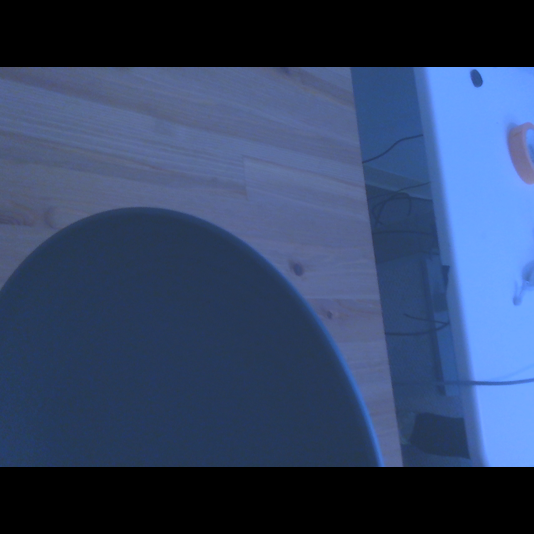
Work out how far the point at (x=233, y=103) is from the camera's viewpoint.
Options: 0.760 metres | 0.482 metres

0.482 metres

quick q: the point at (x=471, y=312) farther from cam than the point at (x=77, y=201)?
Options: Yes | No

Yes

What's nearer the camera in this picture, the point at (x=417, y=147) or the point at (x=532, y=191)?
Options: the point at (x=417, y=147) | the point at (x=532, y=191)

the point at (x=532, y=191)

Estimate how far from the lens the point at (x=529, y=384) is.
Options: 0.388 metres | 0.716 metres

0.716 metres

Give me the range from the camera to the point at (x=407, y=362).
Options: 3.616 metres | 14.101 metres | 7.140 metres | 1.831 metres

1.831 metres

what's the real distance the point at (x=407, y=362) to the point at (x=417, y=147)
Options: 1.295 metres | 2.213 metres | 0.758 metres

0.758 metres

